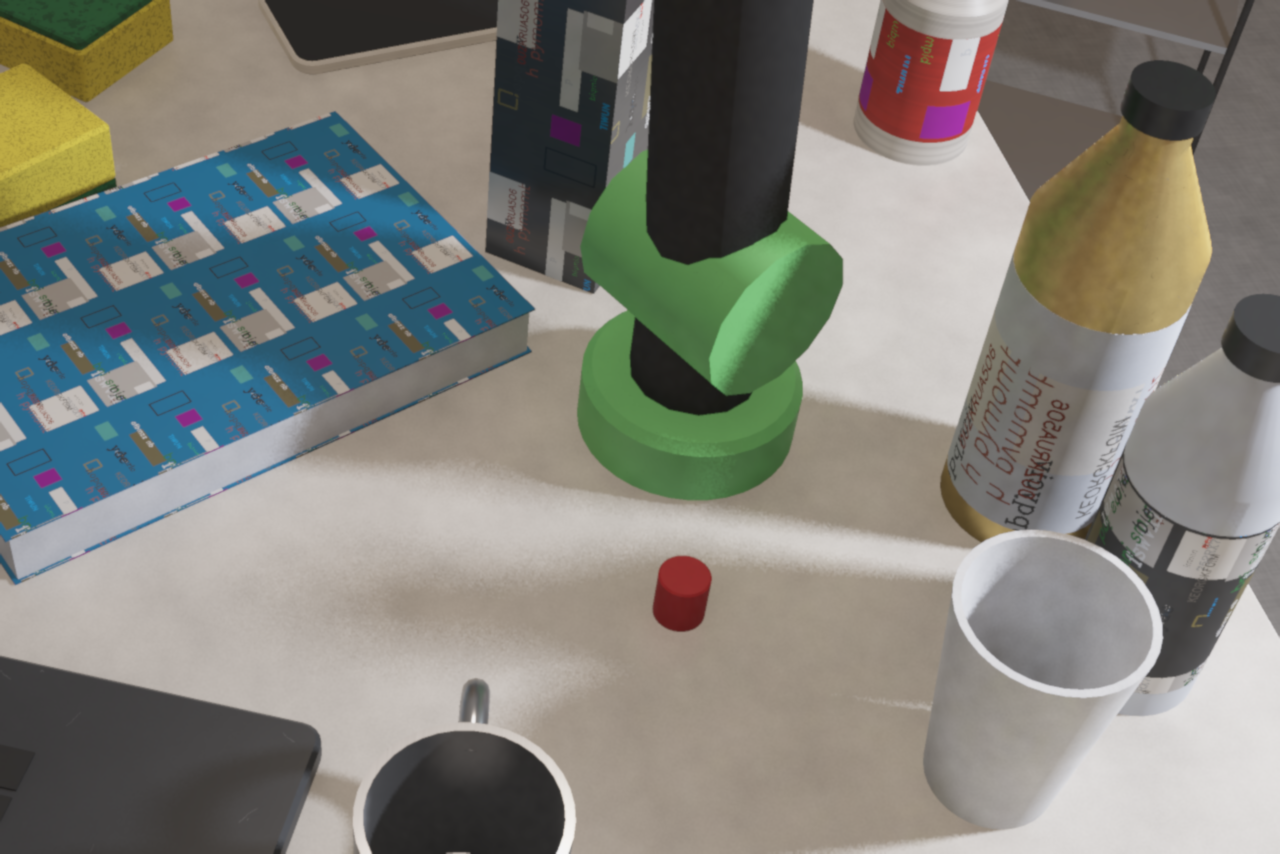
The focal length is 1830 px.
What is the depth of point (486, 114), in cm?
94.9
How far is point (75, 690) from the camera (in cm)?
66.5
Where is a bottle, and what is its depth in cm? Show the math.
Position in the image: (1085, 317)
Opposite edges: (1005, 277), (1177, 335)
Apparent size = √((1177 - 1005)² + (335 - 277)²) = 182 px
True size ≈ 6.7 cm
Depth = focal length × true size / apparent size = 1830 × 6.7 / 182 = 67.4 cm
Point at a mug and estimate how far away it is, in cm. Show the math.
Position in the image: (464, 791)
Opposite edges: (371, 766), (557, 766)
Apparent size = 557 - 371 = 186 px
True size ≈ 5.9 cm
Depth = focal length × true size / apparent size = 1830 × 5.9 / 186 = 58.0 cm
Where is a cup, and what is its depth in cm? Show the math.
Position in the image: (1048, 638)
Opposite edges: (929, 786), (1104, 550)
Apparent size = √((1104 - 929)² + (786 - 550)²) = 294 px
True size ≈ 11.2 cm
Depth = focal length × true size / apparent size = 1830 × 11.2 / 294 = 69.7 cm
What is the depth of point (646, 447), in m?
0.754
